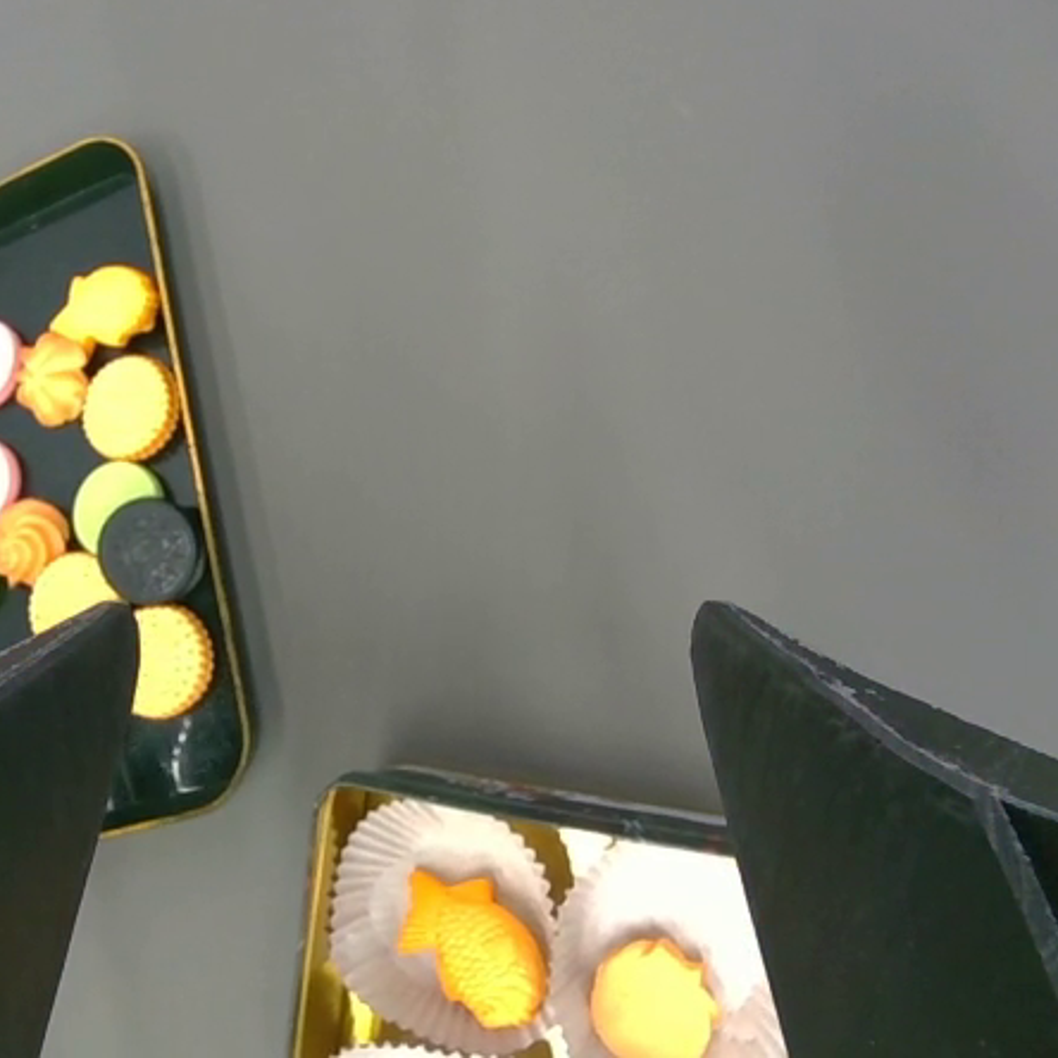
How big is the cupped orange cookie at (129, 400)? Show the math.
Real size ~ 4.8 cm
Opposite edges: (129, 356), (129, 461)
Size in the image = 461 - 356 = 105 px
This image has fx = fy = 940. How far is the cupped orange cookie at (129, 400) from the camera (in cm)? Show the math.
Distance from the camera = focal length * real size / size in the image = 940 * 4.8 / 105 = 43.0 cm
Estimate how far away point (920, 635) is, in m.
0.31
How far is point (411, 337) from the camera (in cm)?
39.3
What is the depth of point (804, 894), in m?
0.11
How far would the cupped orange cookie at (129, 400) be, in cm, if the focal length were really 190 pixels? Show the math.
Distance from the camera = focal length * real size / size in the image = 190 * 4.8 / 105 = 8.7 cm
